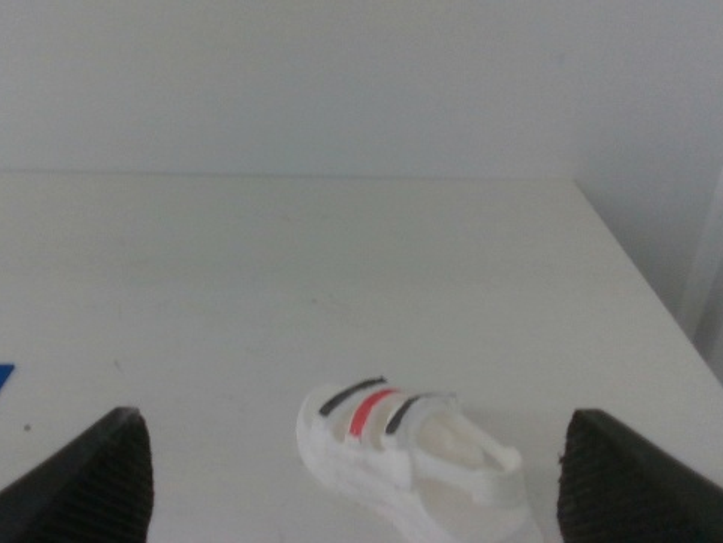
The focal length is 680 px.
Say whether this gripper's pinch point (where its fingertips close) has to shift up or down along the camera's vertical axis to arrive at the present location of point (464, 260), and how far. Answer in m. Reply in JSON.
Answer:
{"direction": "up", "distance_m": 0.041}

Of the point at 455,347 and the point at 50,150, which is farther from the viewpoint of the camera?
the point at 50,150

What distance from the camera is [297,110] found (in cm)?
60.3

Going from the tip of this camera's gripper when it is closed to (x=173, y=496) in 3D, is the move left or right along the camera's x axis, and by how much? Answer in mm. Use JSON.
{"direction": "left", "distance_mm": 81}

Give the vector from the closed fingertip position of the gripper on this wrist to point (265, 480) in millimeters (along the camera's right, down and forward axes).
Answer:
(-42, 62, 188)

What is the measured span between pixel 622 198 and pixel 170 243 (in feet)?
1.393

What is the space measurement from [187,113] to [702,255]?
50.8 cm

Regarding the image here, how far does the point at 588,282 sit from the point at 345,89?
0.863ft

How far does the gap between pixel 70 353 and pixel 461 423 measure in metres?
0.235

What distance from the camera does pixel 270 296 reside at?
44.7cm

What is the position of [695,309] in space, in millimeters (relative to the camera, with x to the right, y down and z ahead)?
(328, 38, 700)

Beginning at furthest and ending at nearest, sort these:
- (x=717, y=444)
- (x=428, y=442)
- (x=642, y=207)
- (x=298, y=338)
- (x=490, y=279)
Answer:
(x=642, y=207) > (x=490, y=279) > (x=298, y=338) > (x=717, y=444) > (x=428, y=442)

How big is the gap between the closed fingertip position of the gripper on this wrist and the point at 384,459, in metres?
0.164

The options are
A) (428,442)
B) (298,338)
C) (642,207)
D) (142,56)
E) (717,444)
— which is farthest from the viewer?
(642,207)

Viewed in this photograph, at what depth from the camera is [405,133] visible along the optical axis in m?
0.619

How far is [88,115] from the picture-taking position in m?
0.596

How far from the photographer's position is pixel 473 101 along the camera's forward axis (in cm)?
61.0

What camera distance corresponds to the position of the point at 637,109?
2.053 ft

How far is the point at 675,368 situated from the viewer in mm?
402

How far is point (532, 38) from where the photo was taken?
0.589 metres

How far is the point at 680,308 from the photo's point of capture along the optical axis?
727mm

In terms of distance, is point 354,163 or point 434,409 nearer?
point 434,409

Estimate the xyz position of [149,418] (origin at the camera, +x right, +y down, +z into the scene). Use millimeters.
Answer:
(-108, 75, 340)

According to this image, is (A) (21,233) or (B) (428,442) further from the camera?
(A) (21,233)

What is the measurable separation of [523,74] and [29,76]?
42.9cm

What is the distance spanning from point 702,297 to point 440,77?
33.7cm

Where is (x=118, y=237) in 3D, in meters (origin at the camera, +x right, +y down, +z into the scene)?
(-0.188, -0.026, 0.515)
